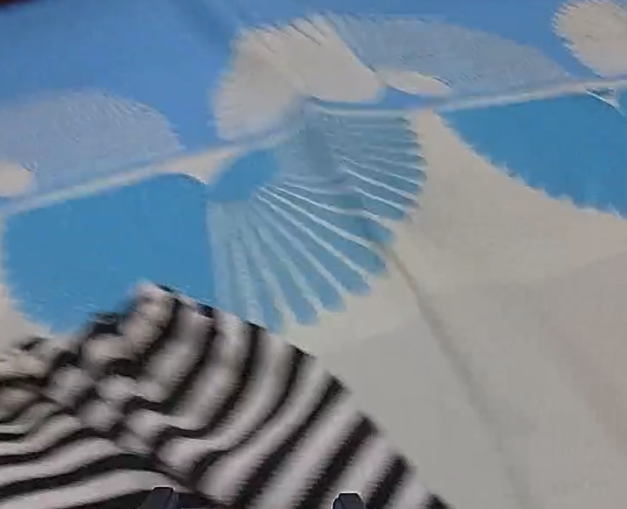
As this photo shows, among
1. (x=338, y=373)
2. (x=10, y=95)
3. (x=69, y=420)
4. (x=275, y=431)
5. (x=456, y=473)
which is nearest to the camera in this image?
(x=275, y=431)

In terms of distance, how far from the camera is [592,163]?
1.279 ft

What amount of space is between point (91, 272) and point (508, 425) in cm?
22.8

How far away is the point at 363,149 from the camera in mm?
407

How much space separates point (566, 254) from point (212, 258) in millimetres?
187

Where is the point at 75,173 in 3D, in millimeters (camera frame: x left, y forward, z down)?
(156, 418, -57)

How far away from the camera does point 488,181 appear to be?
37.7cm

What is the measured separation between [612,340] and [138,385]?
0.215 m

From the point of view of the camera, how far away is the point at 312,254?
1.114 ft

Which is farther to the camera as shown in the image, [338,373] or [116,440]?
[338,373]

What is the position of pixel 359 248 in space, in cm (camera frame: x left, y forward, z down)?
(-2.4, 34.1, -0.3)

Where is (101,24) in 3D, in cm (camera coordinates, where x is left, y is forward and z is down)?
(20.6, 61.4, -23.8)

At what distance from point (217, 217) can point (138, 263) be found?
53 mm

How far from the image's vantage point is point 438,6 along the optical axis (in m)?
0.575

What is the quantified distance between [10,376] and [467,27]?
18.39 inches

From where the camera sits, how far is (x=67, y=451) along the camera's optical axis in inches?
8.02

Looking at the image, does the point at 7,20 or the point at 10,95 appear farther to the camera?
the point at 7,20

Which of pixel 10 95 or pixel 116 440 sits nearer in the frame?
pixel 116 440

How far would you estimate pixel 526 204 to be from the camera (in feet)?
1.184

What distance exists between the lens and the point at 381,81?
18.52 inches

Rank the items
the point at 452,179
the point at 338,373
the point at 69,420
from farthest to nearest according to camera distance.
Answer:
1. the point at 452,179
2. the point at 338,373
3. the point at 69,420

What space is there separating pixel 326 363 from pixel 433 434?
0.191 ft

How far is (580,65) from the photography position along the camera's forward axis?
0.487 m
